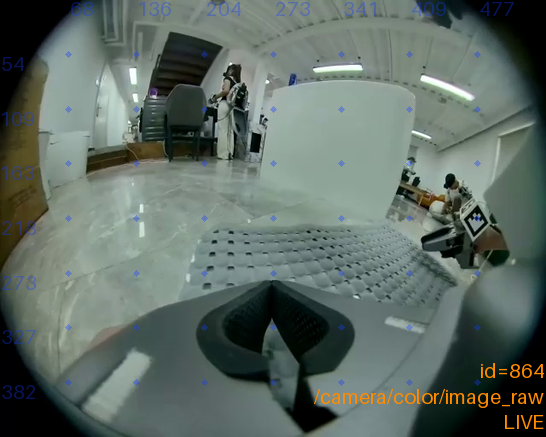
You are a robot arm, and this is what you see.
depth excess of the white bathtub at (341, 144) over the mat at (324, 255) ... 0.242 m
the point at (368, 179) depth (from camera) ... 0.443 m
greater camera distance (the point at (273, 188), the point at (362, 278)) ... the point at (273, 188)
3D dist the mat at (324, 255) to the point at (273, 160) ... 0.660 m
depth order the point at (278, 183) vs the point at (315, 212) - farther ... the point at (278, 183)
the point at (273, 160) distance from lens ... 0.733 m
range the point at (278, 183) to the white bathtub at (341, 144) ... 0.393 m
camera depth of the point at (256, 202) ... 0.415 m
